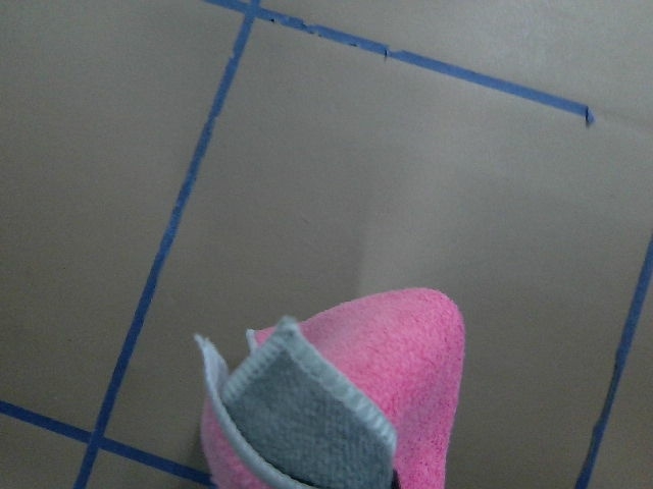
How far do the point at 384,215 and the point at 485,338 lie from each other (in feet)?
0.442

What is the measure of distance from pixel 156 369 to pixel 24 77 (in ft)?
0.944

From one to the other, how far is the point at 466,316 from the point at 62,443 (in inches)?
14.20

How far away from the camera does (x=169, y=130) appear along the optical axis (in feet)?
1.368

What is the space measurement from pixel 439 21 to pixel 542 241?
21.3 cm

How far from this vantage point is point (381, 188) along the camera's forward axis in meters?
0.409

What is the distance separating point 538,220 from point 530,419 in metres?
0.167

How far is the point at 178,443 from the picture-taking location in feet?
1.312

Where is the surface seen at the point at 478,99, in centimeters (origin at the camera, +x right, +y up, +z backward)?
(13.1, 12.6, -41.2)

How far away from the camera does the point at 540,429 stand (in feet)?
1.288

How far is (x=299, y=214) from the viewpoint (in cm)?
41.0

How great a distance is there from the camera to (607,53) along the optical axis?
0.412 metres

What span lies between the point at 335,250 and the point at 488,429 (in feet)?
0.647

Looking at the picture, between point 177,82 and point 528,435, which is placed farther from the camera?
point 177,82

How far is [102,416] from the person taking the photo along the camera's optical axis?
0.401 m

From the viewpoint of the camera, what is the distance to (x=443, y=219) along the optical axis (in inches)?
15.99

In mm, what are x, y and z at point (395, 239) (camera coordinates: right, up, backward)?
(58, 3, -406)

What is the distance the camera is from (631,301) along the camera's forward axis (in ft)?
1.304

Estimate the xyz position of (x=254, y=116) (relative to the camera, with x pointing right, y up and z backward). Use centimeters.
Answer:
(-6.5, 11.2, -41.6)

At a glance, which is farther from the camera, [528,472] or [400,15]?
[400,15]
